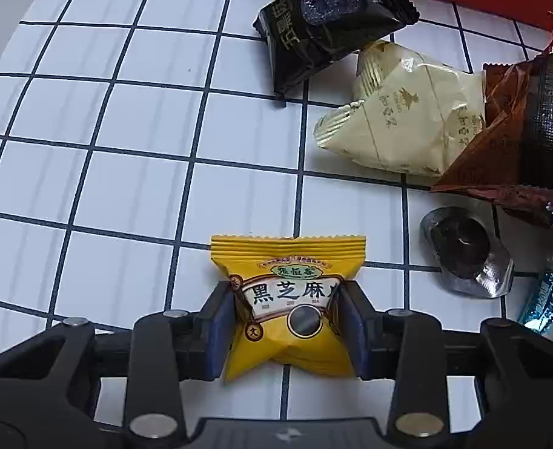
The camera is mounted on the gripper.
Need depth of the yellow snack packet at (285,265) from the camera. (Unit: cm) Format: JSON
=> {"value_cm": 15.5}
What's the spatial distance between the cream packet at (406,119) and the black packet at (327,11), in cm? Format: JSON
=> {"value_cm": 5.8}
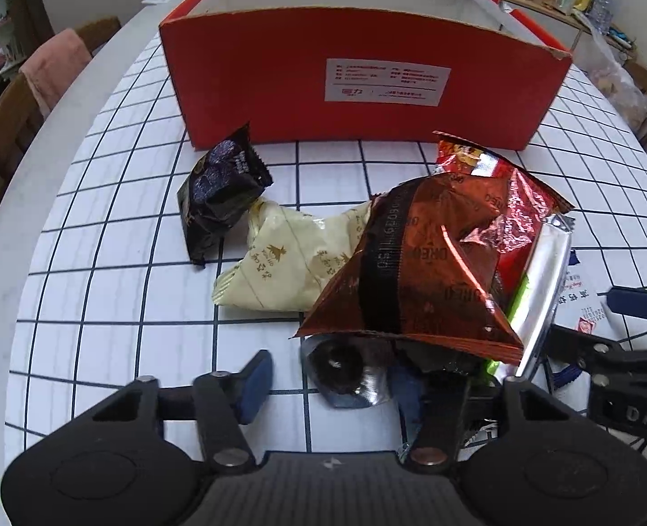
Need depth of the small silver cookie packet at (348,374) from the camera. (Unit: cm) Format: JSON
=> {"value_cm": 14.9}
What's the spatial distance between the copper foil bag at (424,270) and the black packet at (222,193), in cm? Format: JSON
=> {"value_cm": 10.8}
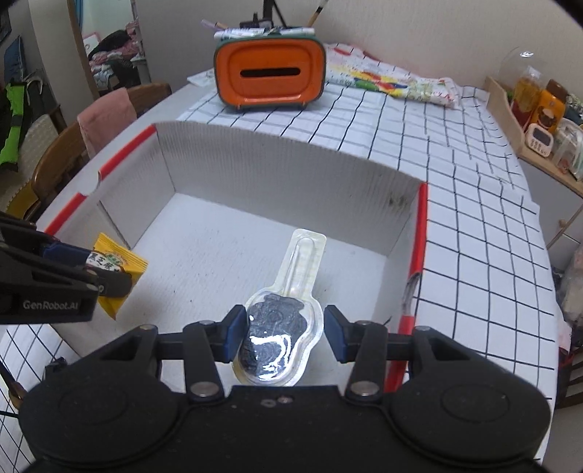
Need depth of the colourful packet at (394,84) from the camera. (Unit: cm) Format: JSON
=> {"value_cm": 53.5}
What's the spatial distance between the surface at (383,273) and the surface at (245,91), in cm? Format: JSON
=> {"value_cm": 37.9}
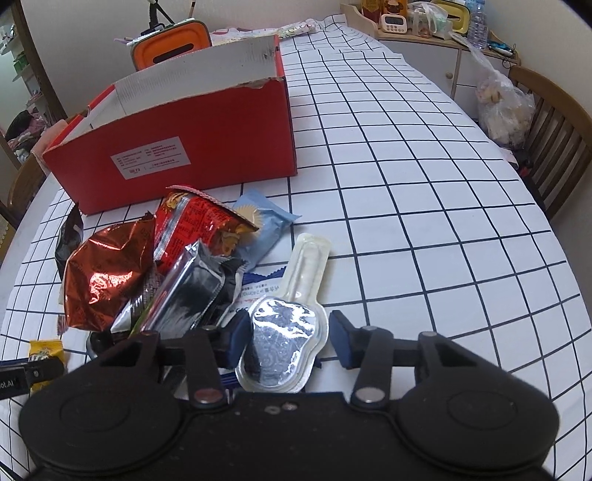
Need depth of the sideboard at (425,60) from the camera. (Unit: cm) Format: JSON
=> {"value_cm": 61.6}
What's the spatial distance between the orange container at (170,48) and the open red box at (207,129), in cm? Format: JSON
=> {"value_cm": 49.1}
